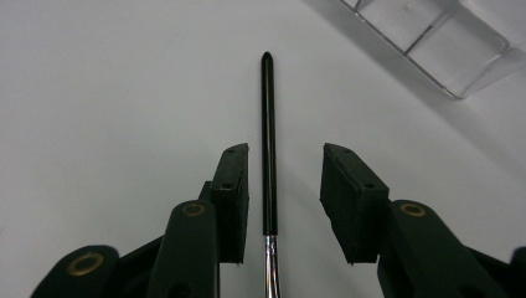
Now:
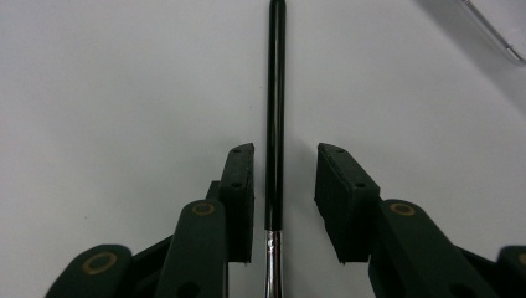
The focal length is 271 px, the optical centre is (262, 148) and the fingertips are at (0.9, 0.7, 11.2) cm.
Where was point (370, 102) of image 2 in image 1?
[346, 130]
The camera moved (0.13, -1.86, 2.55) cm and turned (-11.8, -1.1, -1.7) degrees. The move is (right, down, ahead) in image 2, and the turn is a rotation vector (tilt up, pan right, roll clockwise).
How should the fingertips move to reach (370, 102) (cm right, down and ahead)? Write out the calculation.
In image 1: (346, 130)
Lens distortion: small
With the camera's turn undone = (346, 130) rotated by (11.8, 1.1, 1.7) degrees = (356, 75)
Disparity in y = 75 - 102 = -27 px
Pixels from centre = 75 - 148 = -73 px
Depth = (focal length * move down - pixels from centre * move ahead) / disparity = (271 * (-1.86) - (-73) * 2.55) / (-27) = (-504.06 - (-186.15)) / (-27) = -317.91 / (-27) = 11.8 cm
Right of the camera = (x - centre x) * depth / focal length = (370 - 262) * 11.8 / 271 = 4.7 cm
Down from the camera = (y - centre y) * depth / focal length = (102 - 148) * 11.8 / 271 = -2.0 cm
Offset = (right, down, depth) - fingertips = (4.7, -2.0, 11.8) - (0.9, 0.7, 11.2) = (3.8, -2.7, 0.6) cm
Between the fingers? no
